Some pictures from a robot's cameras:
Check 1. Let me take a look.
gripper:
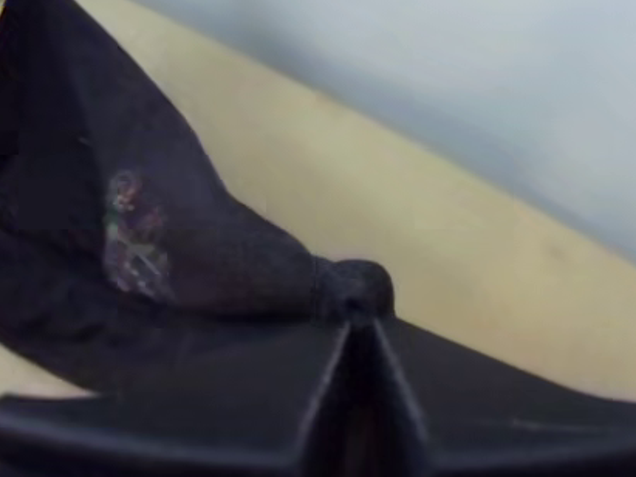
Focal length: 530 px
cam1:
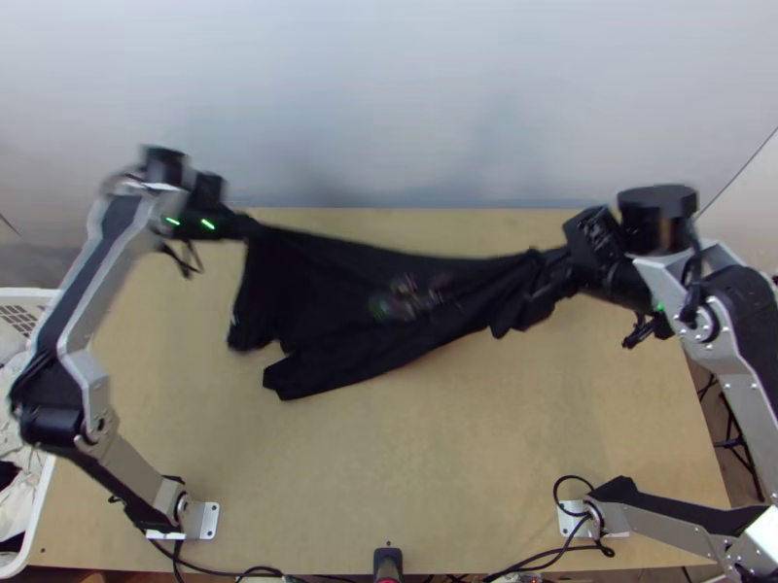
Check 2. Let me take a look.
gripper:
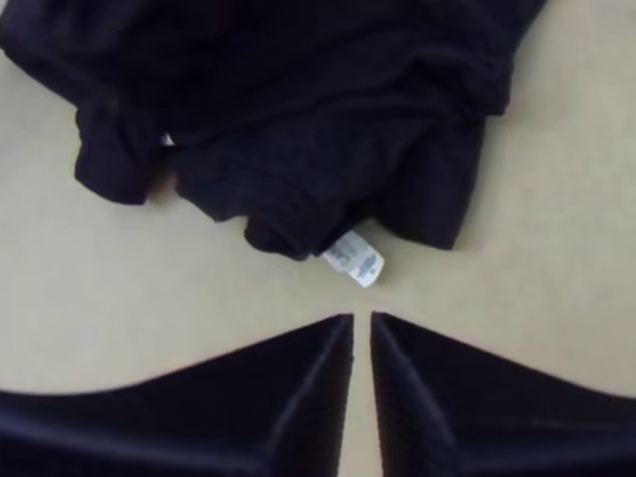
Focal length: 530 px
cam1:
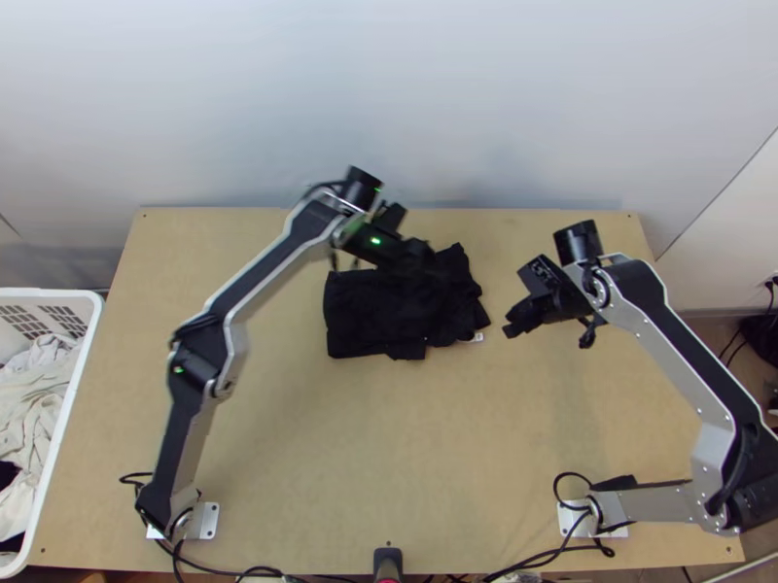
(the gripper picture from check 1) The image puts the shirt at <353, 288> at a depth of 101 millimeters.
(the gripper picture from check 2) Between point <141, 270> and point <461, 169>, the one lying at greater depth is point <141, 270>.
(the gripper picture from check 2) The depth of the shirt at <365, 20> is 227 millimeters.
